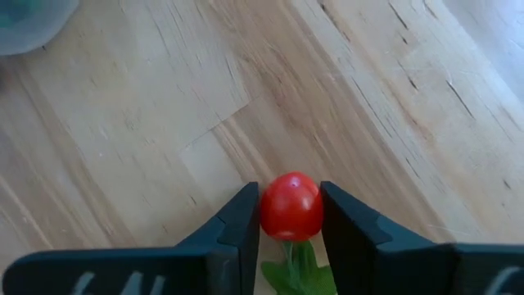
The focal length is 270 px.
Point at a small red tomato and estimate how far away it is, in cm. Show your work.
Location: (291, 209)
Endpoints: (291, 172), (291, 240)
Size in the image = 240 − 172 = 68 px
Actual size ≈ 2.5 cm
Depth = focal length × actual size / size in the image = 270 × 2.5 / 68 = 9.9 cm
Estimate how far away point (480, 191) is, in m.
0.111
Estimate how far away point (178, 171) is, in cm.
11.3
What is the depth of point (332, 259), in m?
0.087
